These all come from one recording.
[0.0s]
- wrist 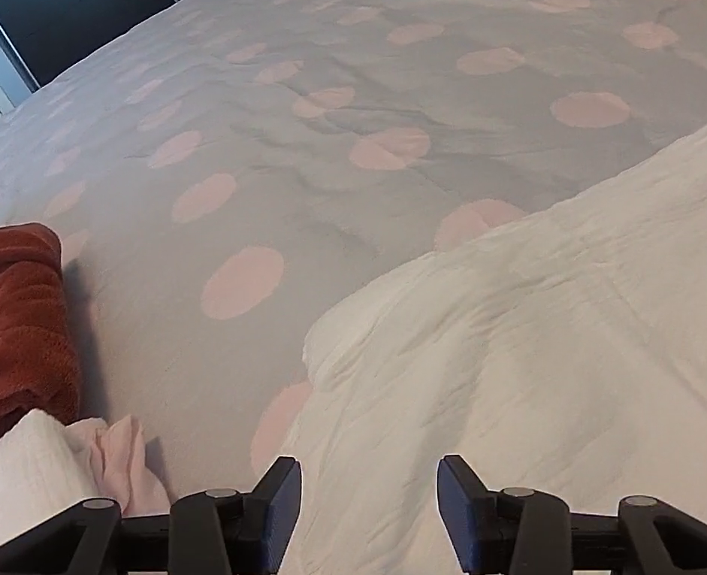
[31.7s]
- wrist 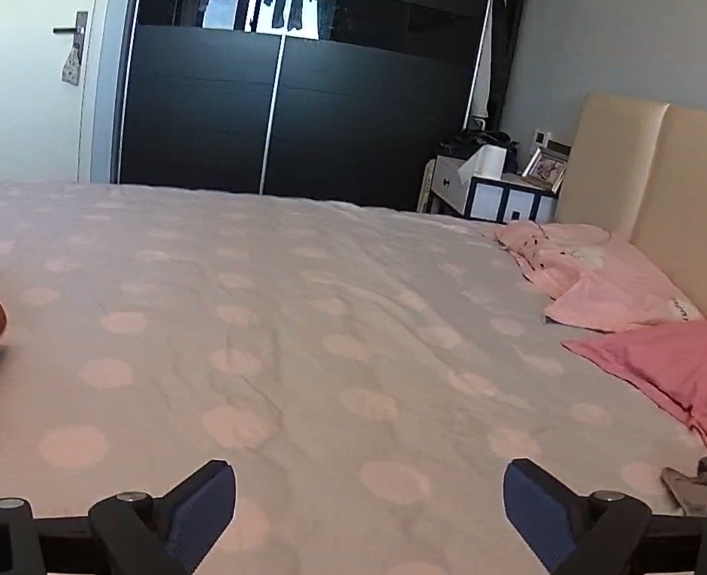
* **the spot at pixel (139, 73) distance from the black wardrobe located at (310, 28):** 0.817 m
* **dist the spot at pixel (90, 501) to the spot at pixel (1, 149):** 2.536 m
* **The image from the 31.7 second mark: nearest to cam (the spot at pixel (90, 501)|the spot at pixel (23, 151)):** The spot at pixel (90, 501)
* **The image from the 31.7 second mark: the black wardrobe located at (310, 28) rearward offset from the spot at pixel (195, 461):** 1.881 m
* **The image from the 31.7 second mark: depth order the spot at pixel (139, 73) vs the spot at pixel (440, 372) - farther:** The spot at pixel (139, 73)
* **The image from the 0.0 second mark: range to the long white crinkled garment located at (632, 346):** 0.267 m
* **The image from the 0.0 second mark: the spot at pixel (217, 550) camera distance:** 0.076 m
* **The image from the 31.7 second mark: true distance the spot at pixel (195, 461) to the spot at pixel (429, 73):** 2.403 m
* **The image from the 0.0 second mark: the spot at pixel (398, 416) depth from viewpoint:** 0.264 m
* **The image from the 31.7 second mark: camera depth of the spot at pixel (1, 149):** 2.304 m
